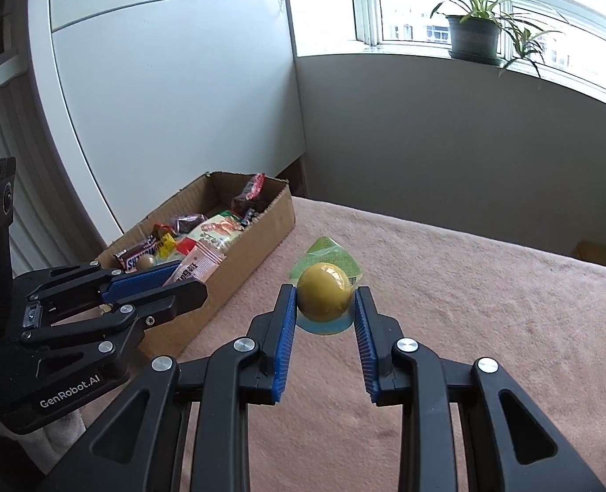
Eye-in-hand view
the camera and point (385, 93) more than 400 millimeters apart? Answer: Yes
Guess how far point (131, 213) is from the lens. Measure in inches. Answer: Around 15.9 inches
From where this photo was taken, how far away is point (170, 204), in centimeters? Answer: Around 35.5 centimeters
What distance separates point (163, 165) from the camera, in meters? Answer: Around 0.437 meters
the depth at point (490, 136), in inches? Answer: Around 20.3 inches
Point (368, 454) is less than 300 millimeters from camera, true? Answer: Yes
